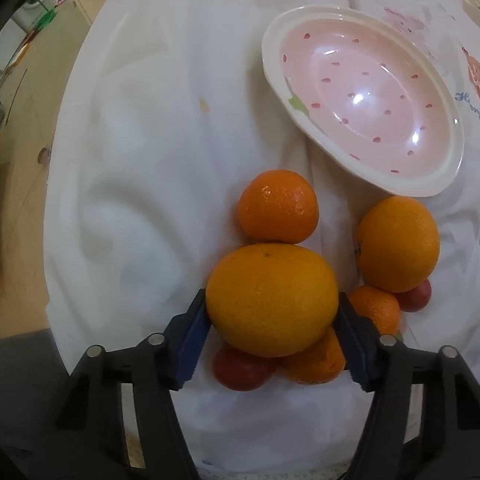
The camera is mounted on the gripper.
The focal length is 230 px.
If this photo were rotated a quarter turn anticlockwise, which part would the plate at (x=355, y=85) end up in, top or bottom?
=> top
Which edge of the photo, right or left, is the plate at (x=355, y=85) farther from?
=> left
